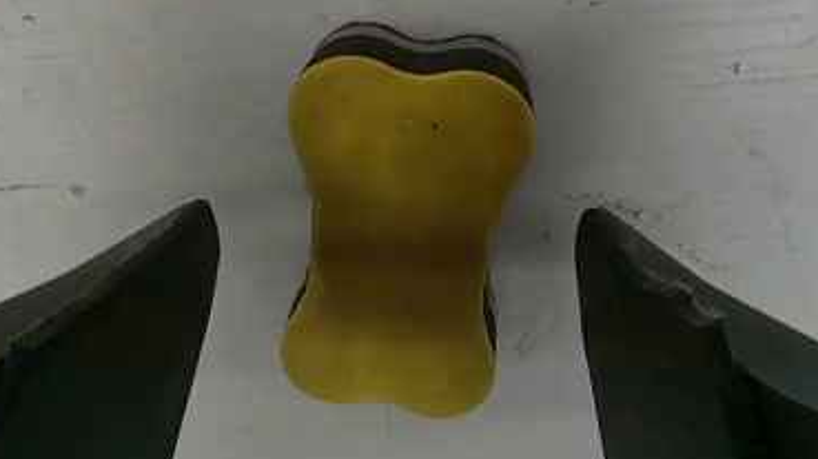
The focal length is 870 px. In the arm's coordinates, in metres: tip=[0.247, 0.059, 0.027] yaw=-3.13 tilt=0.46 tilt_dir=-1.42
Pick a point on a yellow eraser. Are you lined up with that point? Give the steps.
Yellow eraser: at (413, 131)
Where the gripper would land: (394, 229)
Offset right in the image ~ 0.003 m
Offset up in the image ~ 0.020 m
Image right, in the arm's axes = (cos(yaw), sin(yaw)) = (cos(-3.13), sin(-3.13)) = (-1.000, -0.012)
Image up, in the arm's axes = (-sin(yaw), cos(yaw)) = (0.012, -1.000)
Move = offset right * image right + offset up * image up = 0.003 * (-1.000, -0.012) + 0.020 * (0.012, -1.000) = (-0.003, -0.020) m
Goal = tip + move = (0.247, 0.059) + (-0.003, -0.020) = (0.244, 0.039) m
Distance to move = sqrt((-0.003)**2 + (-0.020)**2) = 0.02022 m
Lined up (within 0.02 m)? 0.02022 >= 0.02, so no
